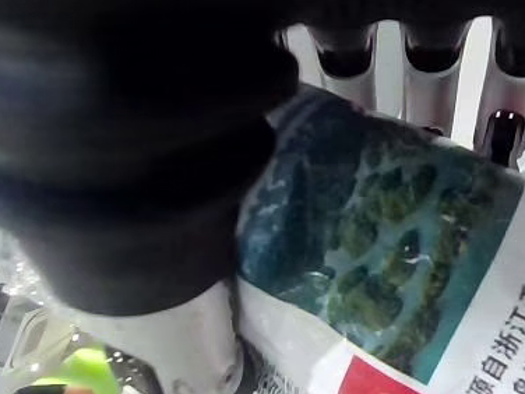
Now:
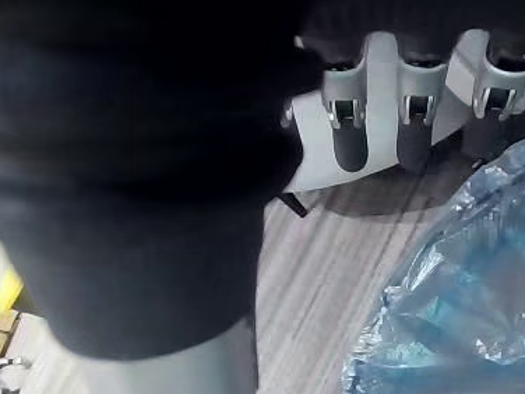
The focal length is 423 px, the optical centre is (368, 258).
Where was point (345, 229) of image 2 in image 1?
out of view
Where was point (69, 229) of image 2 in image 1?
on the gripper
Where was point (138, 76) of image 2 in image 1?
on the gripper
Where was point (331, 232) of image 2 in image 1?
out of view
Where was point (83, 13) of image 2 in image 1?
on the gripper
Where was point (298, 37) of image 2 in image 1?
on the gripper
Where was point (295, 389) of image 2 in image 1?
out of view
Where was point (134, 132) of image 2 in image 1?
on the gripper
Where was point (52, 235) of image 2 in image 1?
on the gripper
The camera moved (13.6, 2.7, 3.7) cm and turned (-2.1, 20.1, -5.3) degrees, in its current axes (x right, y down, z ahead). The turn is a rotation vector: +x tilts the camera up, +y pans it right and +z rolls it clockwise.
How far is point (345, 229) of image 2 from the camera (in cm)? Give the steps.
In image 1: out of view, so can't triangulate
Depth ≈ 86.0 cm
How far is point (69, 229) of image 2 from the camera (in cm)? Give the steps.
In image 1: it moves with the camera, so can't triangulate
Depth ≈ 4.6 cm
